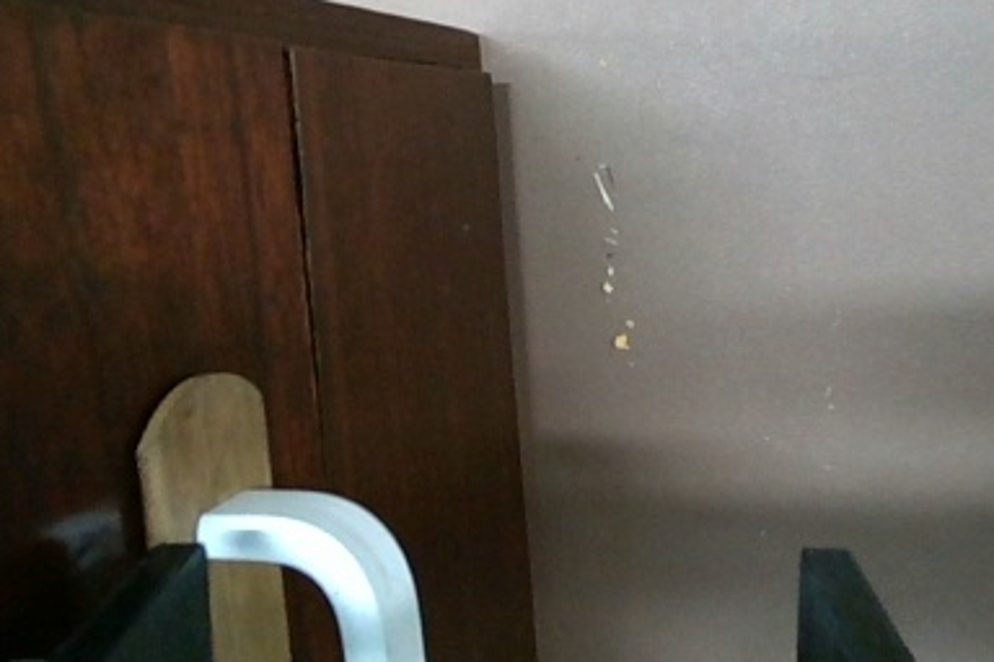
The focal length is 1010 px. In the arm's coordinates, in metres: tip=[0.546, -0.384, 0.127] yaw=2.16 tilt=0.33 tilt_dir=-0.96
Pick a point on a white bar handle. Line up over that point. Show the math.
White bar handle: pixel (355, 637)
Going straight down, the gripper lands at: (687, 358)
Offset right in the image ≈ -0.018 m
Offset up in the image ≈ -0.005 m
Image right, in the arm's axes = (cos(yaw), sin(yaw)) = (cos(2.16), sin(2.16)) = (-0.556, 0.831)
Image up, in the arm's axes = (-sin(yaw), cos(yaw)) = (-0.831, -0.556)
Move = offset right · image right + offset up · image up = -0.018 · (-0.556, 0.831) + (-0.005) · (-0.831, -0.556) = (0.014, -0.012) m
New position = tip + move = (0.546, -0.384) + (0.014, -0.012) = (0.560, -0.396) m
Length of the move = √(0.014² + (-0.012)²) = 0.018 m
Lined up before moving (within 0.02 m)? 0.018 < 0.02, so yes
